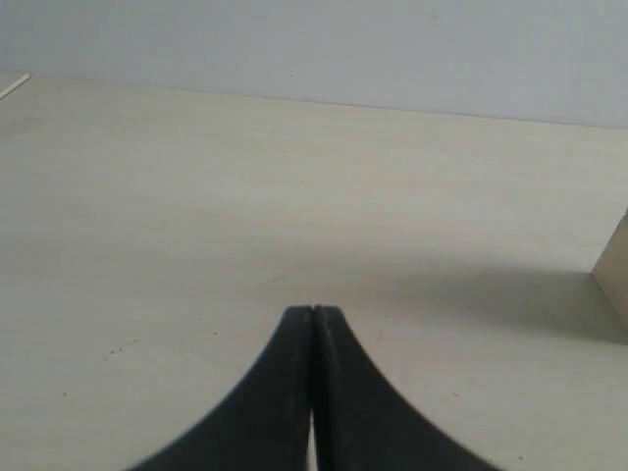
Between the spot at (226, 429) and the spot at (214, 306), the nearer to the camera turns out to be the spot at (226, 429).
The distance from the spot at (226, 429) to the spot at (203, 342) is 0.269 m.
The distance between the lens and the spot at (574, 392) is 0.317 m.
